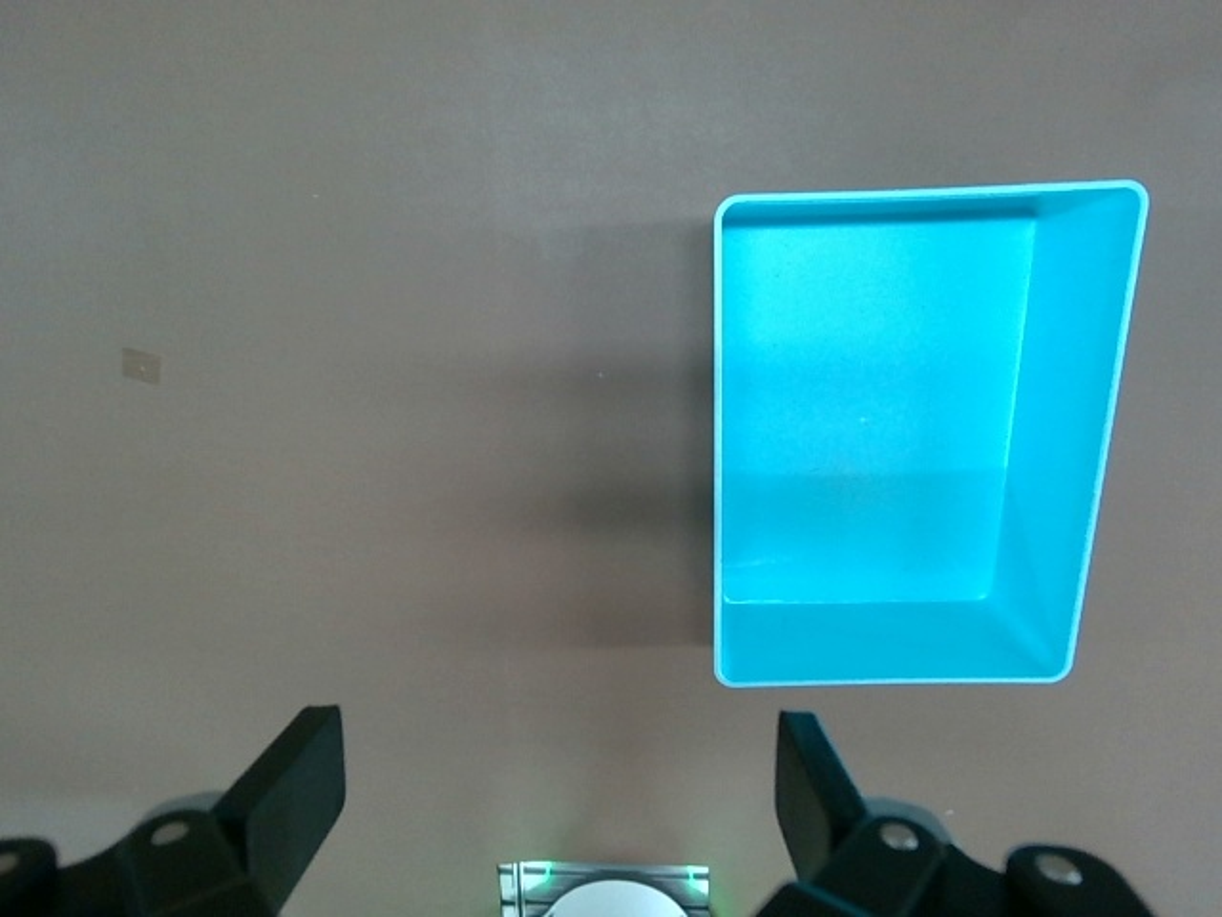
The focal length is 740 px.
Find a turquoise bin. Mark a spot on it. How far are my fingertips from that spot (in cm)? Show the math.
Where the fingertips would meet: pixel (567, 730), depth ~ 16.4 cm
Turquoise bin: pixel (919, 344), depth ~ 53.3 cm
Forward = object depth - fingertip depth = 53.3 - 16.4 = 36.9 cm
Right of the fingertips ~ 23.1 cm
Down from the fingertips ~ -14.4 cm
Straight-line distance = sqrt(forward**2 + right**2 + down**2) = sqrt(36.9**2 + 23.1**2 + (-14.4)**2) = 45.9 cm
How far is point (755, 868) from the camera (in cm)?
67.7
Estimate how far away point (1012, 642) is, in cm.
53.2
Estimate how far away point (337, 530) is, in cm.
59.6
